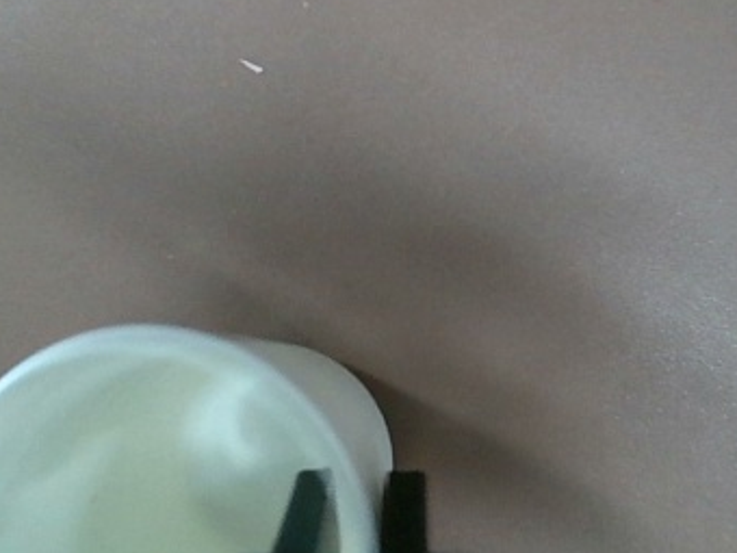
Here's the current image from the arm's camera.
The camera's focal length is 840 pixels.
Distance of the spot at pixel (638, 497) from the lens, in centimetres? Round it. about 20 cm
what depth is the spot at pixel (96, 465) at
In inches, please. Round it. about 7 in
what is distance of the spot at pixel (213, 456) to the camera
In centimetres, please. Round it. about 20 cm
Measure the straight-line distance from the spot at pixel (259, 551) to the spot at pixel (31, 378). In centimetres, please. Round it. about 8 cm
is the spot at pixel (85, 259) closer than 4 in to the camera no
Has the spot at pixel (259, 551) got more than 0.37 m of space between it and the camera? no
